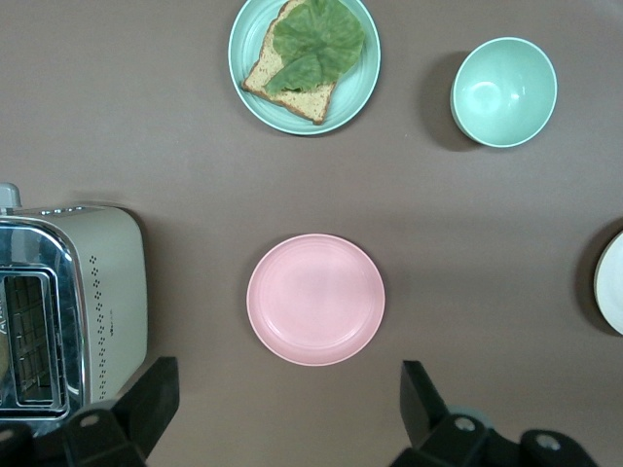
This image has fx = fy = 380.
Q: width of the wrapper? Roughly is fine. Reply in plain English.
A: I'd need a view that shows the wrapper, and this one doesn't.
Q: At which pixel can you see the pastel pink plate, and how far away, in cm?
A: (x=315, y=299), 56 cm
